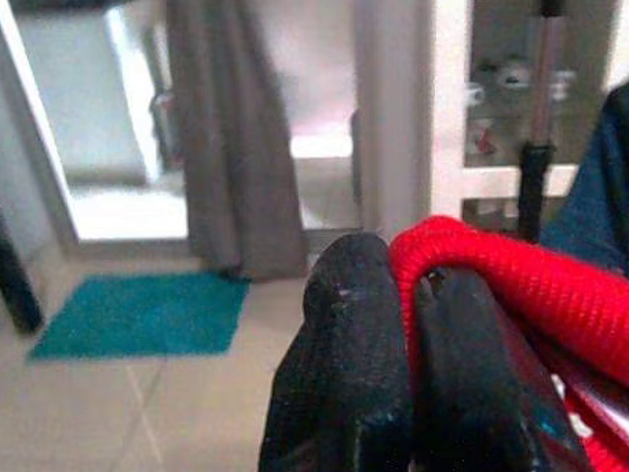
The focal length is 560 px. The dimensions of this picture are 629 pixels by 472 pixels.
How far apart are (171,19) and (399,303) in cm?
122.5

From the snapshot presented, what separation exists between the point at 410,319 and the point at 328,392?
0.022m

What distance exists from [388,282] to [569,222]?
2.150ft

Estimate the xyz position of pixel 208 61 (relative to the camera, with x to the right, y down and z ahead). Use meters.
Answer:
(-0.226, -0.375, 1.202)

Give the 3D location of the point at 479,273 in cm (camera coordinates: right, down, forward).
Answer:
(2.4, 0.6, 8.2)

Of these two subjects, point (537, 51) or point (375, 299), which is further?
point (537, 51)

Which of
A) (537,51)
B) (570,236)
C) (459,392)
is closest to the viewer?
(459,392)

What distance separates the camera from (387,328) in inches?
2.60

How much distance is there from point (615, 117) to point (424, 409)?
62.1 centimetres

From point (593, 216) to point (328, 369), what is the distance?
66.2 centimetres

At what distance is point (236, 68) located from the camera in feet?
3.937

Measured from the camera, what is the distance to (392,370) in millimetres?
61

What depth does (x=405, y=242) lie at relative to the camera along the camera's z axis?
0.086 meters

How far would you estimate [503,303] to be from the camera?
0.080 meters

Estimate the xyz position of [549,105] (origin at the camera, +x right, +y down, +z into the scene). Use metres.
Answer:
(0.217, -0.120, 0.499)

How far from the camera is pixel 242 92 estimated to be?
1223 millimetres

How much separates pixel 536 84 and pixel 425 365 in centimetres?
49.4

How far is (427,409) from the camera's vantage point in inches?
2.54

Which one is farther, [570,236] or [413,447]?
[570,236]

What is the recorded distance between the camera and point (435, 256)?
0.082m

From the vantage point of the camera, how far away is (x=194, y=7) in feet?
3.727

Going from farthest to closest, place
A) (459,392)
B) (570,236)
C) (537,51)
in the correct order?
1. (570,236)
2. (537,51)
3. (459,392)

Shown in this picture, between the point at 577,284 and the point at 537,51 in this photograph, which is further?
the point at 537,51
